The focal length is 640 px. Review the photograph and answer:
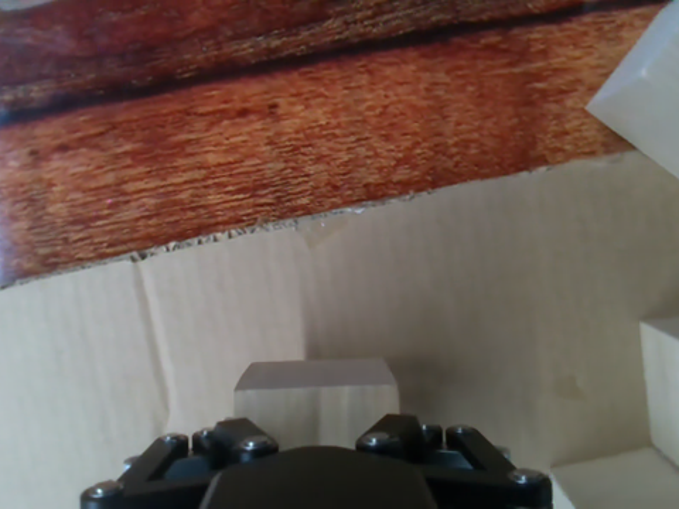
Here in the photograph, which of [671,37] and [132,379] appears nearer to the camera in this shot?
[671,37]

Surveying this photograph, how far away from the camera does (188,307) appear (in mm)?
311

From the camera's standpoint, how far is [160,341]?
0.313 m

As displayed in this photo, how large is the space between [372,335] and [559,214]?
0.346 feet

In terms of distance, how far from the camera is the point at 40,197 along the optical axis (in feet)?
1.025

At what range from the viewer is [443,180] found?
308 mm

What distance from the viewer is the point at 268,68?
11.99 inches

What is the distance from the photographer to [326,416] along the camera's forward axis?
20.7cm

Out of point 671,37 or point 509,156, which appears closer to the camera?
point 671,37

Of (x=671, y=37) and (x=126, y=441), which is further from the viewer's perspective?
(x=126, y=441)

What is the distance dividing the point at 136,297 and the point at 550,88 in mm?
222

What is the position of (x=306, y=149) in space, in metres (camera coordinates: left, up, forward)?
(0.016, 0.051, 0.308)

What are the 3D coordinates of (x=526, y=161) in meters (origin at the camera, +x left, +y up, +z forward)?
(-0.089, 0.044, 0.306)

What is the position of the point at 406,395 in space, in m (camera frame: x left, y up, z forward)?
(-0.033, -0.068, 0.312)

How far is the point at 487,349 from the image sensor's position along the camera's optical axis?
1.014 ft

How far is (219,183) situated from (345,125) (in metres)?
0.067

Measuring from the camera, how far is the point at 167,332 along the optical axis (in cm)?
31.2

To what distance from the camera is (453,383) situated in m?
0.311

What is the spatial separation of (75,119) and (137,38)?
0.162 ft

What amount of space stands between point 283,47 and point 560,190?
147mm

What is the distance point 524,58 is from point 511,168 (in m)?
0.052
